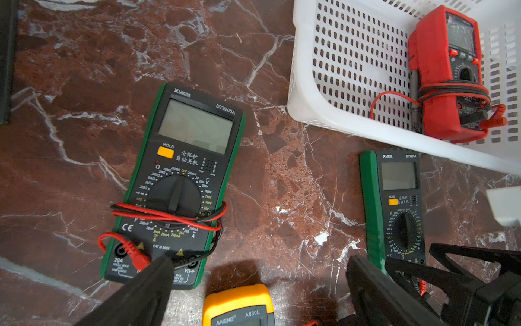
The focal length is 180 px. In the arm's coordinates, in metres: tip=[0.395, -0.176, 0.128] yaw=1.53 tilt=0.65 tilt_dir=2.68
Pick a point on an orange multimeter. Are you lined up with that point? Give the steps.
Orange multimeter: at (241, 306)
Spot straight below the gripper: (228, 222)
Offset right in the image ≈ 0.010 m
Offset up in the image ≈ -0.068 m
Image right, in the arm's axes = (cos(yaw), sin(yaw)) = (cos(1.53), sin(1.53)) = (0.041, 0.999)
Image up, in the arm's axes = (-sin(yaw), cos(yaw)) = (-0.999, 0.041)
Move = offset right × image right + offset up × image up = 0.010 × (0.041, 0.999) + (-0.068) × (-0.999, 0.041) = (0.068, 0.007) m
New position = tip + move = (0.395, -0.176) + (0.068, 0.007) = (0.463, -0.169) m
Length of the move = √(0.068² + 0.007²) = 0.068 m
Lined up (within 0.02 m)? 0.068 ≥ 0.02, so no
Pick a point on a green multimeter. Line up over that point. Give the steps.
Green multimeter: at (389, 166)
Spot straight below the gripper: (228, 222)
Offset right in the image ≈ 0.210 m
Offset up in the image ≈ 0.061 m
Image right, in the arm's axes = (cos(yaw), sin(yaw)) = (cos(1.53), sin(1.53)) = (0.041, 0.999)
Image up, in the arm's axes = (-sin(yaw), cos(yaw)) = (-0.999, 0.041)
Move = offset right × image right + offset up × image up = 0.210 × (0.041, 0.999) + 0.061 × (-0.999, 0.041) = (-0.052, 0.212) m
New position = tip + move = (0.395, -0.176) + (-0.052, 0.212) = (0.343, 0.036) m
Length of the move = √((-0.052)² + 0.212²) = 0.218 m
Lined up to begin with (within 0.02 m)? 0.218 ≥ 0.02, so no
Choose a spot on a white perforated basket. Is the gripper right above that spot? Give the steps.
White perforated basket: at (351, 35)
Spot straight below the gripper: (228, 222)
Offset right in the image ≈ 0.172 m
Offset up in the image ≈ 0.239 m
Image right, in the arm's axes = (cos(yaw), sin(yaw)) = (cos(1.53), sin(1.53)) = (0.041, 0.999)
Image up, in the arm's axes = (-sin(yaw), cos(yaw)) = (-0.999, 0.041)
Move = offset right × image right + offset up × image up = 0.172 × (0.041, 0.999) + 0.239 × (-0.999, 0.041) = (-0.232, 0.182) m
New position = tip + move = (0.395, -0.176) + (-0.232, 0.182) = (0.163, 0.006) m
Length of the move = √((-0.232)² + 0.182²) = 0.295 m
Lined up (within 0.02 m)? 0.295 ≥ 0.02, so no
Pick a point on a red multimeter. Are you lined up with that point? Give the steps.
Red multimeter: at (444, 41)
Spot straight below the gripper: (228, 222)
Offset right in the image ≈ 0.275 m
Offset up in the image ≈ 0.216 m
Image right, in the arm's axes = (cos(yaw), sin(yaw)) = (cos(1.53), sin(1.53)) = (0.041, 0.999)
Image up, in the arm's axes = (-sin(yaw), cos(yaw)) = (-0.999, 0.041)
Move = offset right × image right + offset up × image up = 0.275 × (0.041, 0.999) + 0.216 × (-0.999, 0.041) = (-0.205, 0.284) m
New position = tip + move = (0.395, -0.176) + (-0.205, 0.284) = (0.190, 0.108) m
Length of the move = √((-0.205)² + 0.284²) = 0.350 m
Lined up (within 0.02 m)? 0.350 ≥ 0.02, so no
